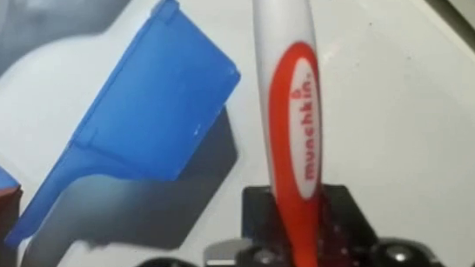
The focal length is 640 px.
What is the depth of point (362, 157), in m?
0.31
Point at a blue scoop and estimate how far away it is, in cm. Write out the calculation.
Position in the image: (157, 107)
Edges: (85, 115), (177, 175)
Apparent size = √((177 - 85)² + (175 - 115)²) = 110 px
True size ≈ 4.7 cm
Distance = focal length × true size / apparent size = 640 × 4.7 / 110 = 27.3 cm
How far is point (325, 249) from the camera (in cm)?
16.0
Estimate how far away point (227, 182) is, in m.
0.31
